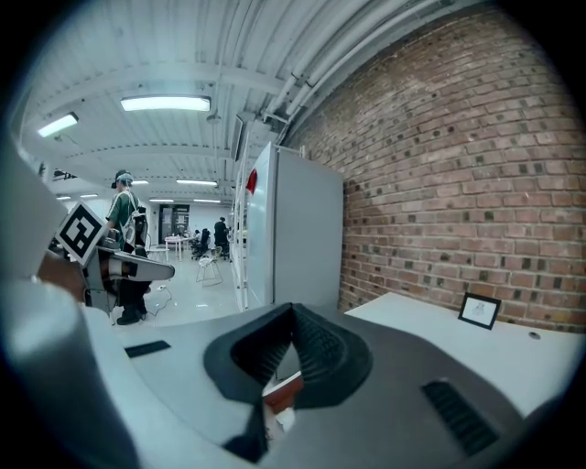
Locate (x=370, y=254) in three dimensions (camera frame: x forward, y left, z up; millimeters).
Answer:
(799, -475, -114)

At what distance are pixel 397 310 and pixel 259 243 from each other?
0.730m

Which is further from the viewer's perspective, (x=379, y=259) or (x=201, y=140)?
(x=201, y=140)

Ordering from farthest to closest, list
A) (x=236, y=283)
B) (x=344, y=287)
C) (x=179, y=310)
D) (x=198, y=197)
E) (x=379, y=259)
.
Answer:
(x=198, y=197) > (x=236, y=283) > (x=179, y=310) > (x=344, y=287) > (x=379, y=259)

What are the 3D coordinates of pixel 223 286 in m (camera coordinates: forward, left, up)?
(2.446, 1.384, -0.984)

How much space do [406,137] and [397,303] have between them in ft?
2.898

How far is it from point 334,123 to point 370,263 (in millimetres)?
1265

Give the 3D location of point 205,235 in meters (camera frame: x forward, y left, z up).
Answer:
(3.636, 2.605, 0.005)

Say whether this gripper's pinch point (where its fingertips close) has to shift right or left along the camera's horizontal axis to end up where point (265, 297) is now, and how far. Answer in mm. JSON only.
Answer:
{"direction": "left", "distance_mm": 140}

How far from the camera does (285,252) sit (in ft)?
2.291

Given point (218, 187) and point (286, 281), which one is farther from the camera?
point (218, 187)

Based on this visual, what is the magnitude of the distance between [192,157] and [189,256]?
306.9 cm

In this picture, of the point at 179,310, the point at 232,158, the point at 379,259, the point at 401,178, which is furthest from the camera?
the point at 232,158

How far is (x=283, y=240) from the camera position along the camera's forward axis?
0.691m

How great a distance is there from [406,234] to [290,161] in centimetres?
73.0

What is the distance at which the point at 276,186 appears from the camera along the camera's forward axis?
26.06 inches

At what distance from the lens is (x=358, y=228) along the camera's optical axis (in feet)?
2.908

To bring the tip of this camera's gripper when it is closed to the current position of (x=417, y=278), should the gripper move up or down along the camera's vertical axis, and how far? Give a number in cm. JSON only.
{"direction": "down", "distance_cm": 15.5}

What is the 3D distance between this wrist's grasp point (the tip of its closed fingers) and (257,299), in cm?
74.1

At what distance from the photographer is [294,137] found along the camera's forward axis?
180.8 centimetres

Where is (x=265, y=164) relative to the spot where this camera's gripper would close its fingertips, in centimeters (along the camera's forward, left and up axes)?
(55.5, 14.1, 42.5)

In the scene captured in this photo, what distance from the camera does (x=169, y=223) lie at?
3439 mm

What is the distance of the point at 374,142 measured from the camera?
2.431 ft

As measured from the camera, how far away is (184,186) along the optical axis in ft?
11.248

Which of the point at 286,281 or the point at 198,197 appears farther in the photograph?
the point at 198,197

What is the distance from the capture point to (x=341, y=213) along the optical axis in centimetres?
91.3

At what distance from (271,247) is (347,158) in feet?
2.953
